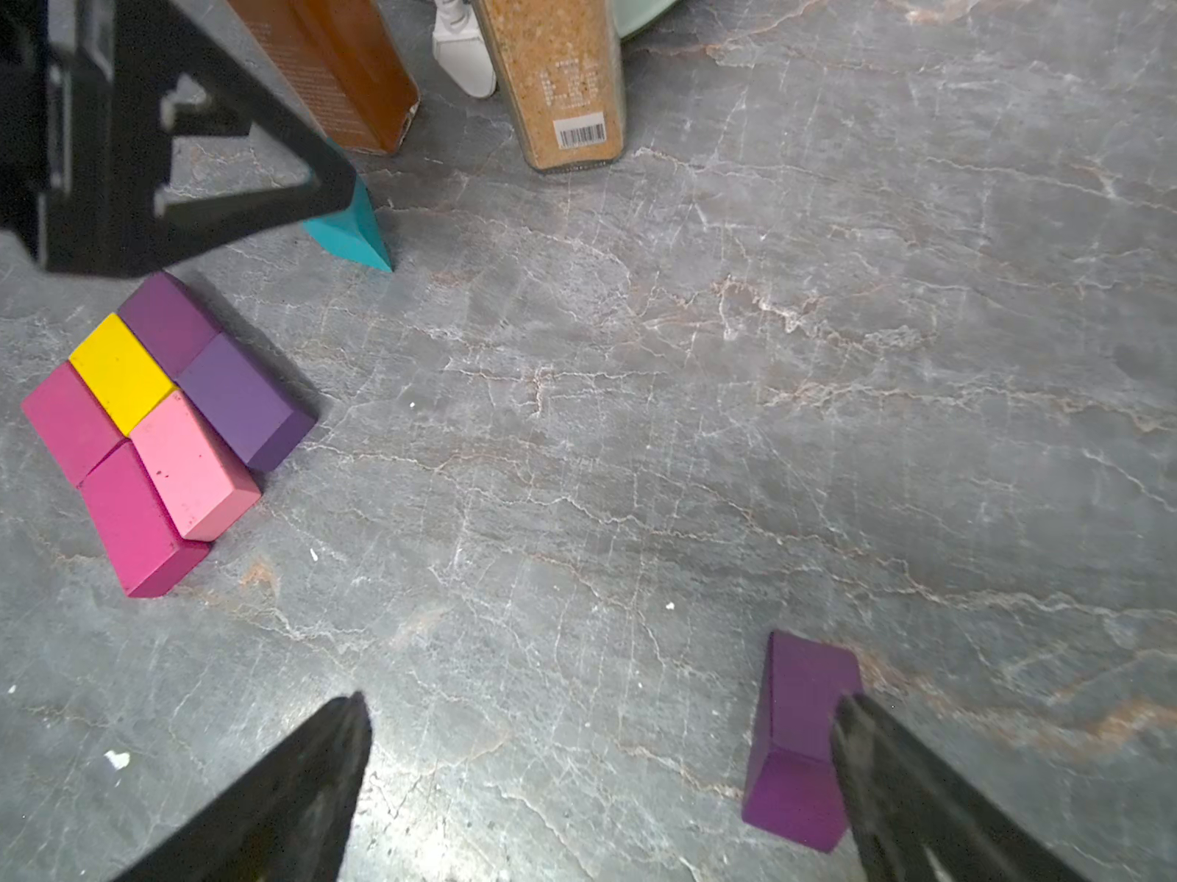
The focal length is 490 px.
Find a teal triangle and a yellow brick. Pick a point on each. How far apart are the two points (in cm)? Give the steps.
Teal triangle: at (347, 231), depth ≈ 22.5 cm
Yellow brick: at (117, 369), depth ≈ 23.5 cm
Gap in the image plane ≈ 12.9 cm
Depth gap = 23.5 − 22.5 = 1.0 cm
Total distance = √(gap in the image plane² + depth gap²) = √(12.9² + 1.0²) = 12.9 cm
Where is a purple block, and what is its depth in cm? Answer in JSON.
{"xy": [794, 806], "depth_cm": 15.1}
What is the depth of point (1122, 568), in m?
0.167
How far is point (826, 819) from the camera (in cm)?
14.9
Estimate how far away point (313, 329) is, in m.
0.242
